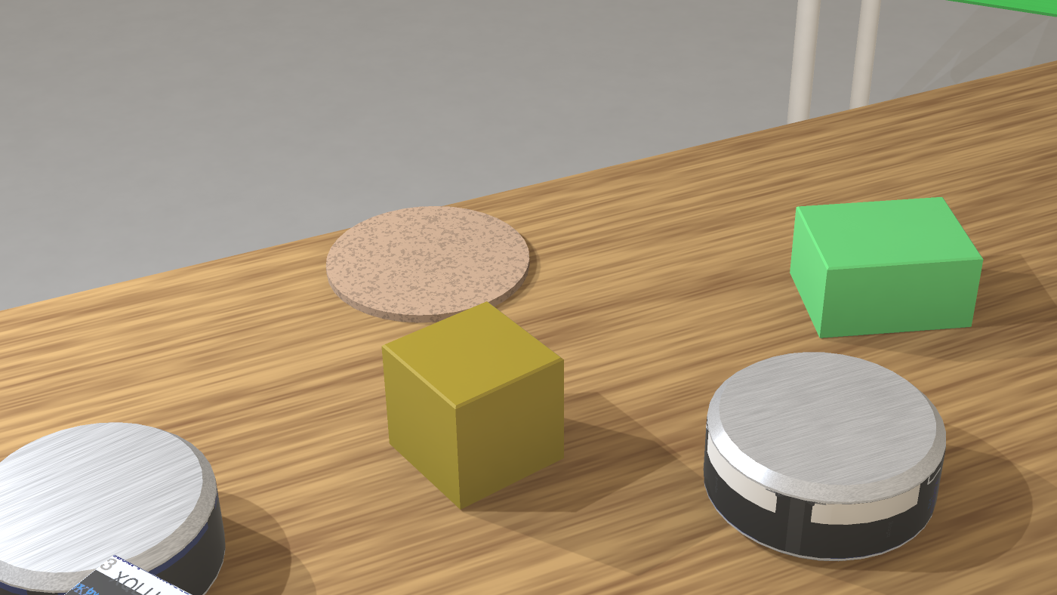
<question>In terms of distance to the camera, which is greater: the can @ (823,456) or the point at (54,250)?</question>
<answer>point at (54,250)</answer>
<question>What's the distance to the block @ (474,402) from the camera position in millimetres? Roughly is fine.</question>
<answer>549</answer>
<question>What's the distance from my viewpoint to the coaster @ (426,263) in millimetres? Roughly is fine.</question>
<answer>704</answer>
<question>is the box @ (884,267) closer than 300 mm to the camera</question>
<answer>nope</answer>
<question>Assess if the point at (814,147) is at a larger distance from the camera than the point at (716,340).</question>
<answer>yep</answer>
<question>What's the depth to the point at (787,568) in millimetres? Roughly is fine.</question>
<answer>544</answer>
<question>So how far is the block @ (474,402) from the coaster @ (426,263) in millimetres? Roughly is fine.</question>
<answer>166</answer>
<question>Which of these two is further from the camera: the point at (193,177), the point at (438,26)?</question>
<answer>point at (438,26)</answer>
